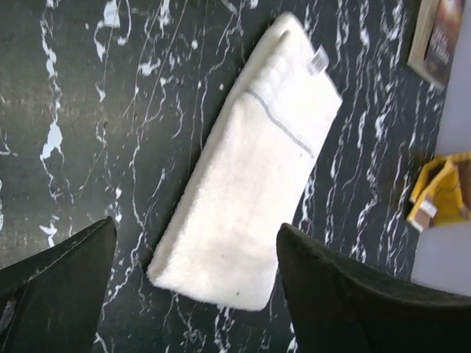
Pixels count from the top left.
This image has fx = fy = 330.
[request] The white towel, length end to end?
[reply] 30.8 centimetres
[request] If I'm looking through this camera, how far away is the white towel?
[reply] 33.9 centimetres
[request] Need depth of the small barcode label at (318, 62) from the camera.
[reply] 38.3 centimetres
